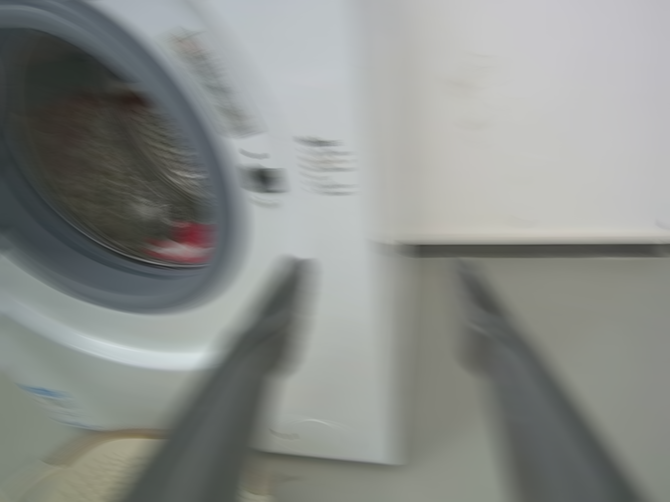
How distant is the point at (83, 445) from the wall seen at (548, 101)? Around 1.021 meters, point to point.
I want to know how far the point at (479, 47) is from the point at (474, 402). That's roughly 0.705 meters.
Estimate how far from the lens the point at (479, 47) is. 0.696 meters or so.
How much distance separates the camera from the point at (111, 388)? Somewhere near 0.557 meters.
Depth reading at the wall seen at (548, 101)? That's 0.713 meters.
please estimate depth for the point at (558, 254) 0.898 meters from the camera.
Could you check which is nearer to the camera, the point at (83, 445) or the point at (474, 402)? The point at (83, 445), I think.
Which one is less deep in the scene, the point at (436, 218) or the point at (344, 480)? The closer one is the point at (344, 480).
